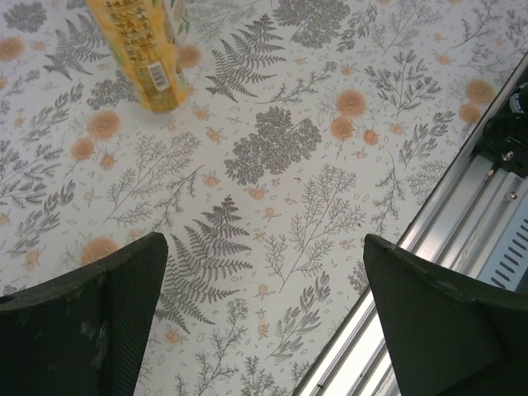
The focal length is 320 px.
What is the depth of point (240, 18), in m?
0.474
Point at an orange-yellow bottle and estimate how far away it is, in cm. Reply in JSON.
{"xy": [136, 29], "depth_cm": 28.2}
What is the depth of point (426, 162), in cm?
40.7
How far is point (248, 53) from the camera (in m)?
0.455
